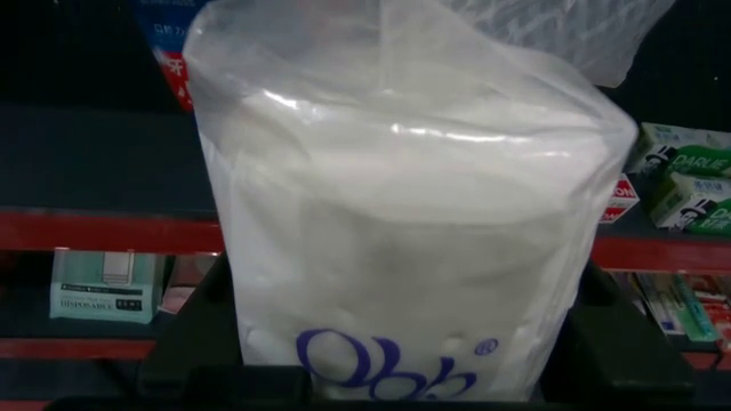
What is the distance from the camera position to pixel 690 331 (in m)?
0.770

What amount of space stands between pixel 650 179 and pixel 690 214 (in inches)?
2.31

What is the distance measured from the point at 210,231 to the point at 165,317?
1.434 ft

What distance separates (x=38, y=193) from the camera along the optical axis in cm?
36.0

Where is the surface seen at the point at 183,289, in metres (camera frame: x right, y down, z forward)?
(-0.330, 0.155, 0.712)

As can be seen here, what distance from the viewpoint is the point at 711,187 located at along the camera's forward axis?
0.367 meters

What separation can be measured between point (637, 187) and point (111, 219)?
55.0 cm

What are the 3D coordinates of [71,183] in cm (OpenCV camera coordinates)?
(-28.0, -2.3, 36.9)

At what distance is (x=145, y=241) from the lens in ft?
1.206

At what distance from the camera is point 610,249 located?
39.1cm

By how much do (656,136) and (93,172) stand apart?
595mm

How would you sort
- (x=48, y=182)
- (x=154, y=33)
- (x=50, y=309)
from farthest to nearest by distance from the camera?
(x=50, y=309) > (x=48, y=182) > (x=154, y=33)

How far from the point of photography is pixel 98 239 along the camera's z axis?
0.365 m

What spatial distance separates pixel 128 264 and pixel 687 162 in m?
0.848

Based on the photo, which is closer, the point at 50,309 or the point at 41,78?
the point at 41,78

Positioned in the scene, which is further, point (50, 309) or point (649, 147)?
point (50, 309)

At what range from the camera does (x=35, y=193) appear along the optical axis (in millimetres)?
360

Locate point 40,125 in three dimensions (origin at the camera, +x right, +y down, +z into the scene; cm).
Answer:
(-34.6, -9.0, 41.3)

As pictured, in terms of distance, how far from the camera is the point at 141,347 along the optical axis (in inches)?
27.18

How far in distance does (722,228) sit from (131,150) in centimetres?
62.4

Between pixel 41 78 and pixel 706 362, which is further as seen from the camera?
pixel 706 362

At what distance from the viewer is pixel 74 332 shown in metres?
0.686

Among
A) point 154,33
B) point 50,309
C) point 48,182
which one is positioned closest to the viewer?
point 154,33
